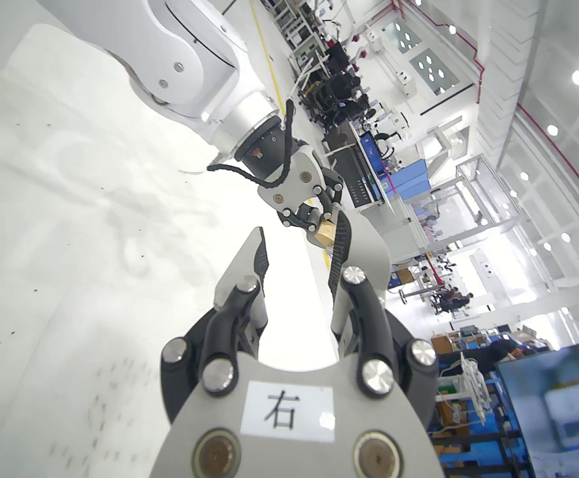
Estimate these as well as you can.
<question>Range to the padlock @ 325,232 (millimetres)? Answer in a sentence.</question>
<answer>The camera sees the padlock @ 325,232 at a depth of 237 millimetres.</answer>
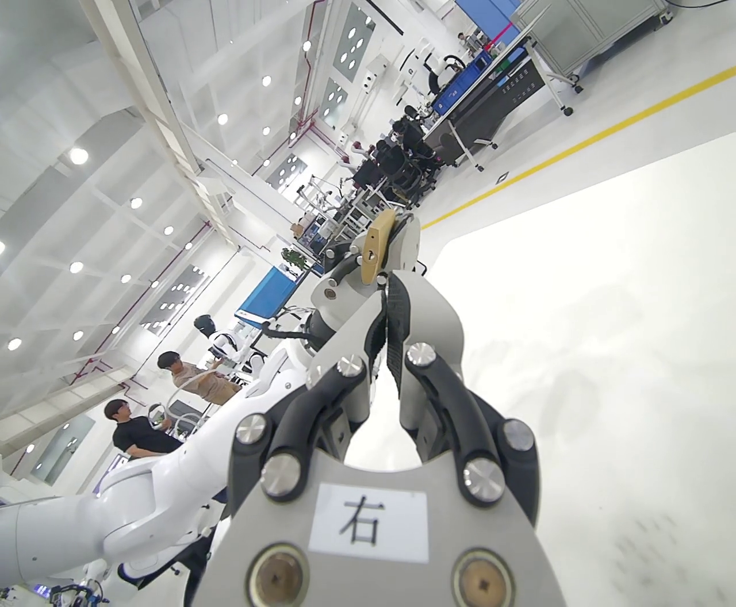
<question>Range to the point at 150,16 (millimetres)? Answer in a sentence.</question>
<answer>The camera sees the point at 150,16 at a depth of 2492 millimetres.</answer>
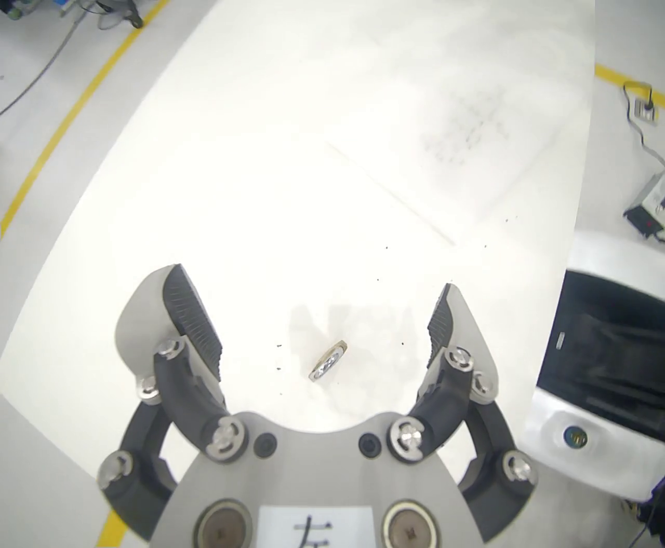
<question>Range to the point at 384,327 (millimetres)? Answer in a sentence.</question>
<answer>The camera sees the point at 384,327 at a depth of 259 millimetres.</answer>
